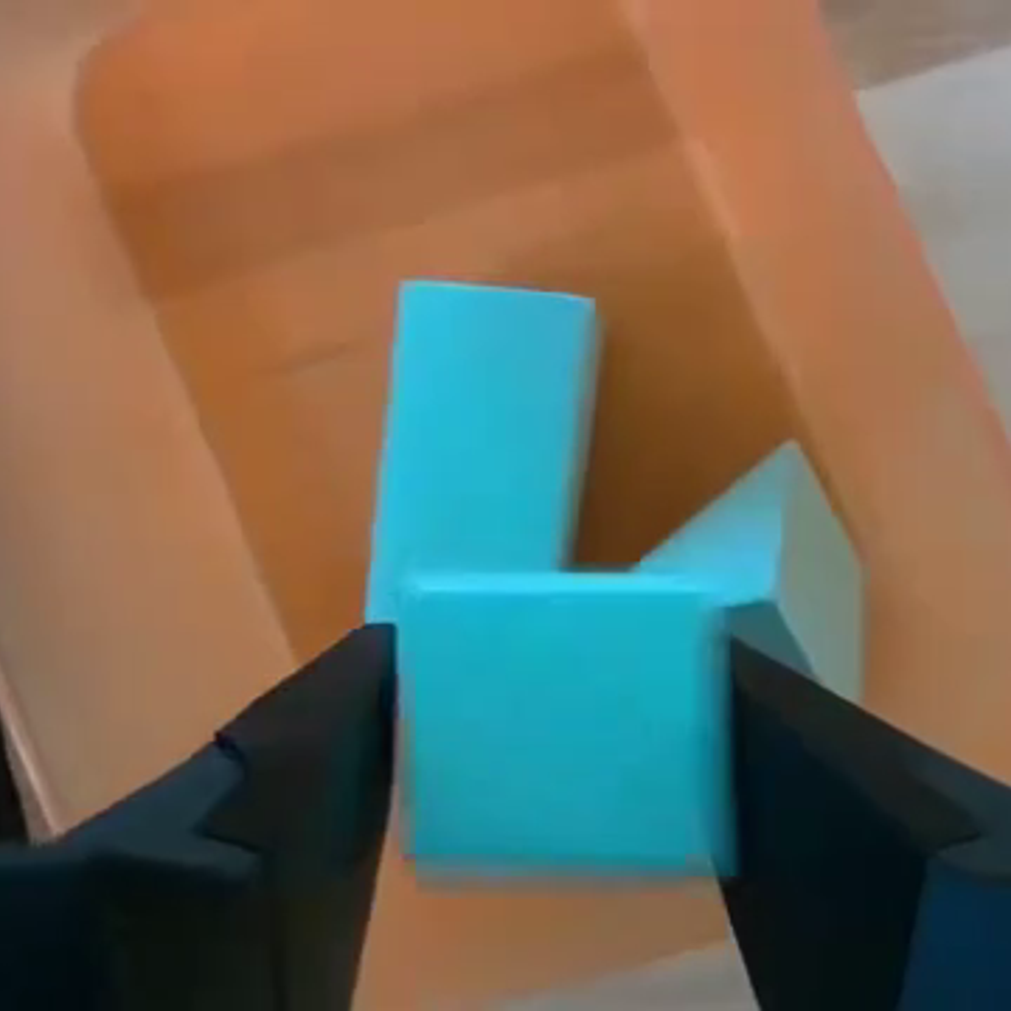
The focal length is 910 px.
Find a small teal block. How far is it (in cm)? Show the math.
Pixel: (563, 664)
Edge pixels: (564, 574), (564, 874)
Span in pixels = 874 - 574 = 300 px
Real span ~ 2.8 cm
Depth = focal length * real span / span in pixels = 910 * 2.8 / 300 = 8.5 cm
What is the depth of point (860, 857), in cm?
6.9
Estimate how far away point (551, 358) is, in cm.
13.9
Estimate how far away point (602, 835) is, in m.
0.084
